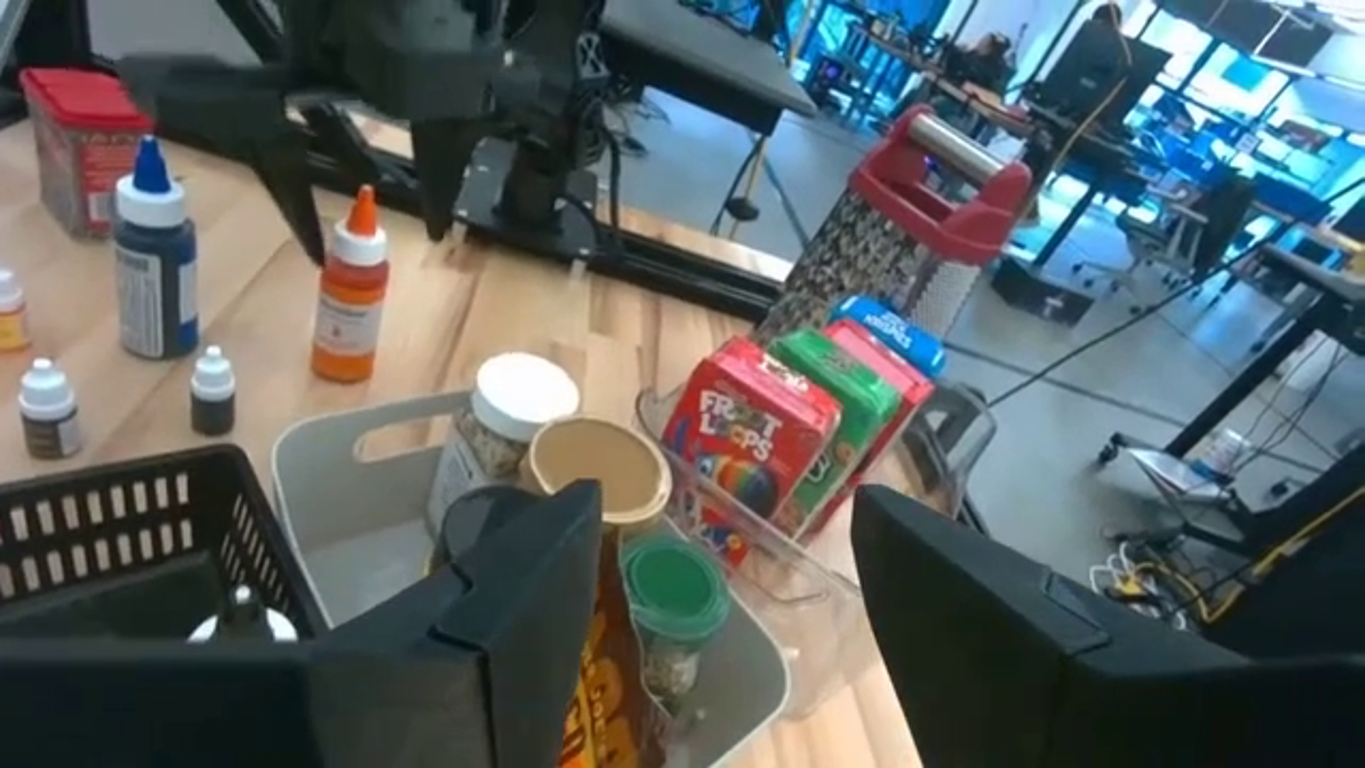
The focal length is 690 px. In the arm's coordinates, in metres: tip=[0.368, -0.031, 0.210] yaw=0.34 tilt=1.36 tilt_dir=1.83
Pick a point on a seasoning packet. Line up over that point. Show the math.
Seasoning packet: pixel (619, 724)
Going straight down, the gripper lands: below the image
Offset right in the image ≈ 0.018 m
Offset up in the image ≈ 0.032 m
Image right, in the arm's axes = (cos(yaw), sin(yaw)) = (cos(0.34), sin(0.34)) = (0.943, 0.333)
Image up, in the arm's axes = (-sin(yaw), cos(yaw)) = (-0.333, 0.943)
Move = offset right × image right + offset up × image up = 0.018 × (0.943, 0.333) + 0.032 × (-0.333, 0.943) = (0.006, 0.036) m
Goal = tip + move = (0.368, -0.031) + (0.006, 0.036) = (0.374, 0.005) m
Distance to move = √(0.006² + 0.036²) = 0.036 m
Already lined up (within 0.02 m)? 0.036 ≥ 0.02, so no
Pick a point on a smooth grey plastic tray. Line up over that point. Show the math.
Smooth grey plastic tray: pixel (348, 493)
Going straight down, the gripper lands: below the image
Offset right in the image ≈ -0.098 m
Offset up in the image ≈ 0.151 m
Image right, in the arm's axes = (cos(yaw), sin(yaw)) = (cos(0.34), sin(0.34)) = (0.943, 0.333)
Image up, in the arm's axes = (-sin(yaw), cos(yaw)) = (-0.333, 0.943)
Move = offset right × image right + offset up × image up = -0.098 × (0.943, 0.333) + 0.151 × (-0.333, 0.943) = (-0.143, 0.110) m
Goal = tip + move = (0.368, -0.031) + (-0.143, 0.110) = (0.225, 0.079) m
Distance to move = √((-0.143)² + 0.110²) = 0.180 m
Already lined up (within 0.02 m)? 0.180 ≥ 0.02, so no
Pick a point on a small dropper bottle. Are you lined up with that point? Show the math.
Small dropper bottle: pixel (210, 382)
Going straight down, the gripper lands: below the image
Offset right in the image ≈ -0.183 m
Offset up in the image ≈ 0.197 m
Image right, in the arm's axes = (cos(yaw), sin(yaw)) = (cos(0.34), sin(0.34)) = (0.943, 0.333)
Image up, in the arm's axes = (-sin(yaw), cos(yaw)) = (-0.333, 0.943)
Move = offset right × image right + offset up × image up = -0.183 × (0.943, 0.333) + 0.197 × (-0.333, 0.943) = (-0.238, 0.125) m
Goal = tip + move = (0.368, -0.031) + (-0.238, 0.125) = (0.130, 0.094) m
Distance to move = √((-0.238)² + 0.125²) = 0.269 m
Lined up (within 0.02 m)? 0.269 ≥ 0.02, so no
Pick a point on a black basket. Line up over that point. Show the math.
Black basket: pixel (135, 536)
Going straight down, the gripper lands: below the image
Offset right in the image ≈ -0.166 m
Offset up in the image ≈ 0.115 m
Image right, in the arm's axes = (cos(yaw), sin(yaw)) = (cos(0.34), sin(0.34)) = (0.943, 0.333)
Image up, in the arm's axes = (-sin(yaw), cos(yaw)) = (-0.333, 0.943)
Move = offset right × image right + offset up × image up = -0.166 × (0.943, 0.333) + 0.115 × (-0.333, 0.943) = (-0.195, 0.053) m
Goal = tip + move = (0.368, -0.031) + (-0.195, 0.053) = (0.173, 0.022) m
Distance to move = √((-0.195)² + 0.053²) = 0.202 m
Already lined up (within 0.02 m)? 0.202 ≥ 0.02, so no
